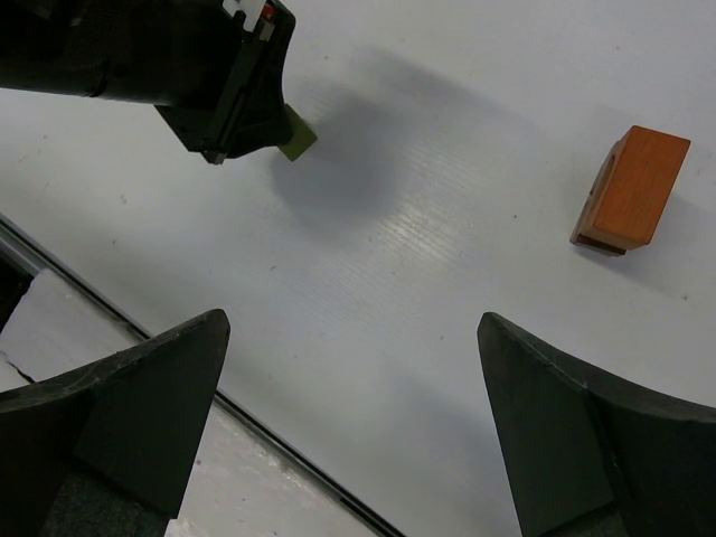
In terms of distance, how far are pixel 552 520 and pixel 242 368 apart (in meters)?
0.303

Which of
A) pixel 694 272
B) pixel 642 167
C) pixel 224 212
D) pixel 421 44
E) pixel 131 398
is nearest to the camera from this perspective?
pixel 131 398

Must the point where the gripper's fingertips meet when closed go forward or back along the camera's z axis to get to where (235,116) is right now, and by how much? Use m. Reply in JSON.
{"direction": "forward", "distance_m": 0.110}

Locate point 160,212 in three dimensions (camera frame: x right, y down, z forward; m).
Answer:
(-0.184, -0.047, 0.387)

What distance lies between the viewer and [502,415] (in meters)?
0.122

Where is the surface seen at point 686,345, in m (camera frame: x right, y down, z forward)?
(0.209, 0.052, 0.284)

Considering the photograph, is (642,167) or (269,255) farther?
(269,255)

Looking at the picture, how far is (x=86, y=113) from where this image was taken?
41.6cm

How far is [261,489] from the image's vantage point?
339 millimetres

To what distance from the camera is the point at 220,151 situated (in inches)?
10.45

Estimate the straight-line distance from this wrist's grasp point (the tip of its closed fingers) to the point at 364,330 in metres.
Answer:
0.189

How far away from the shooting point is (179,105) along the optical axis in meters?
0.244

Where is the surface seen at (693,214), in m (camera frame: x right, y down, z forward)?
(0.217, -0.034, 0.290)

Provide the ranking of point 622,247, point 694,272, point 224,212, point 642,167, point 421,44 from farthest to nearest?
point 224,212
point 421,44
point 694,272
point 622,247
point 642,167

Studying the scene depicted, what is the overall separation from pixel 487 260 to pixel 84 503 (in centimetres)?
28.1

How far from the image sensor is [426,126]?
1.106 ft

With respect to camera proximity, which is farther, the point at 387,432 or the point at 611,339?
the point at 387,432

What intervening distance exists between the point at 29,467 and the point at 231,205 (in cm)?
32.4

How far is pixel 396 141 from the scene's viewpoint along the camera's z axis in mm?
342

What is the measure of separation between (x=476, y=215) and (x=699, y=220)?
0.477 ft

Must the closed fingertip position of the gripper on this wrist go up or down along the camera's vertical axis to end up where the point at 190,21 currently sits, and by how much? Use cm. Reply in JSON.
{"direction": "up", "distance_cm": 14.1}

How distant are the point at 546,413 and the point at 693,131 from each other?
297 mm

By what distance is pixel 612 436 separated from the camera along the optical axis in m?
0.068

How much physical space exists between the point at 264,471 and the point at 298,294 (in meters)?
0.140

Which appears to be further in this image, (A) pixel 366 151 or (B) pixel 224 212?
(B) pixel 224 212

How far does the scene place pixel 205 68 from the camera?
9.08 inches

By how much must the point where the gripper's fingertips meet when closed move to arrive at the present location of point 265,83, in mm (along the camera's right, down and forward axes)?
(-57, -131, 120)
